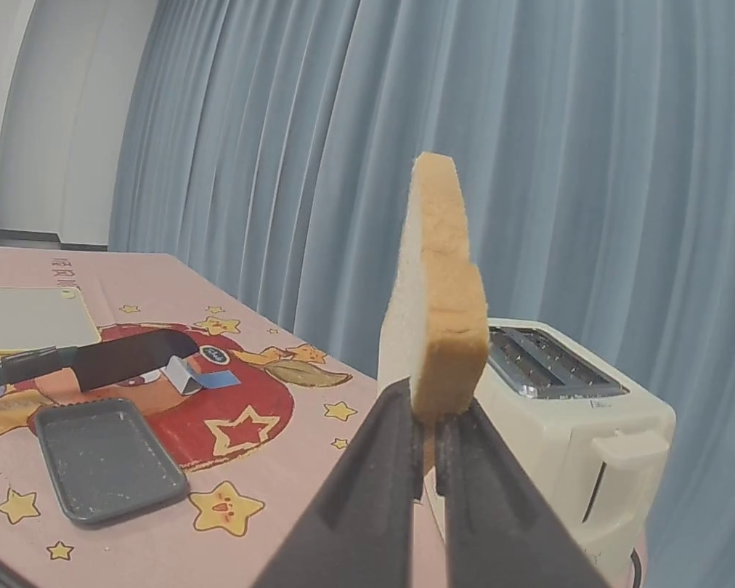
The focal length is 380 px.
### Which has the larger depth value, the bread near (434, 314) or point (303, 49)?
point (303, 49)

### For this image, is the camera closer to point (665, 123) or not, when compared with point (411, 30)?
yes

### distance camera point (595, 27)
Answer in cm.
about 62.5 cm

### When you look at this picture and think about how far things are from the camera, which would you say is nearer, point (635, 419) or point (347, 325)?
point (635, 419)

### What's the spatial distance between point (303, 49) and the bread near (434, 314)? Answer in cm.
about 162.0 cm

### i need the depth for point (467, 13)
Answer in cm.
about 84.3 cm

